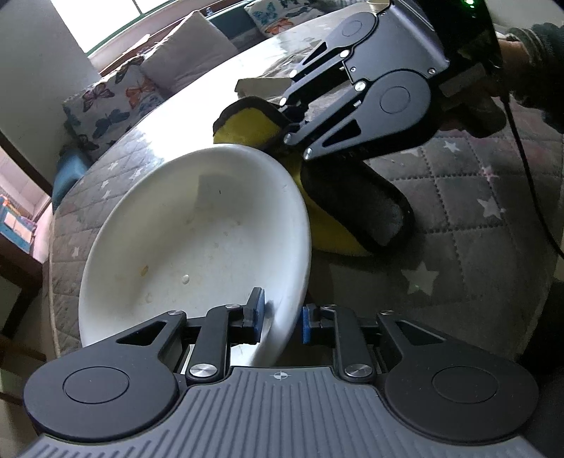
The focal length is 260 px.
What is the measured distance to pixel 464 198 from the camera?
172 mm

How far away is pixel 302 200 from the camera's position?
0.156m

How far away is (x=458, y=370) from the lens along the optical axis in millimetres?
52

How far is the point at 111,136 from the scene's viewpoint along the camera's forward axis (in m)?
1.258

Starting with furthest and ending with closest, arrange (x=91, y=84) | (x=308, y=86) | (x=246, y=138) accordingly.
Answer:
1. (x=91, y=84)
2. (x=246, y=138)
3. (x=308, y=86)

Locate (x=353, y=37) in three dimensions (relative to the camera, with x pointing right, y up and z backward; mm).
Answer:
(50, 134, -141)

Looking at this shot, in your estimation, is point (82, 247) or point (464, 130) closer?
point (464, 130)

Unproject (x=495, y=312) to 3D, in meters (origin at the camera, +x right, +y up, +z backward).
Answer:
(0.137, -0.051, -0.122)

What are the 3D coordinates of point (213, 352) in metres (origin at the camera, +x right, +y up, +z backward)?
(-0.020, -0.035, -0.069)

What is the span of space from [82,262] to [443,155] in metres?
0.444

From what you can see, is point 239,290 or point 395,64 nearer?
point 395,64

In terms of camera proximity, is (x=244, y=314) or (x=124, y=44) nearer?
(x=244, y=314)

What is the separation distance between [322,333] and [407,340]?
37 mm

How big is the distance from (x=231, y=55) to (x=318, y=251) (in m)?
1.794

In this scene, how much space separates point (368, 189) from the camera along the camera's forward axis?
6.13 inches

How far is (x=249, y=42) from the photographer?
5.153 feet

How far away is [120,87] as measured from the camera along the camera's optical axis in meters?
1.173

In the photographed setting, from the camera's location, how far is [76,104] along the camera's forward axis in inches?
41.57

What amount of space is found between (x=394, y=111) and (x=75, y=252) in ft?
1.394

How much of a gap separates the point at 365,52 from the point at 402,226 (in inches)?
4.51

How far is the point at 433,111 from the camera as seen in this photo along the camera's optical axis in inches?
3.87

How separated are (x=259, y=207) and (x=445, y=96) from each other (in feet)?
0.446

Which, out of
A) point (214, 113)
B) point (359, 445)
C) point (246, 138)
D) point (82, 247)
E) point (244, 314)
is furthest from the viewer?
point (214, 113)
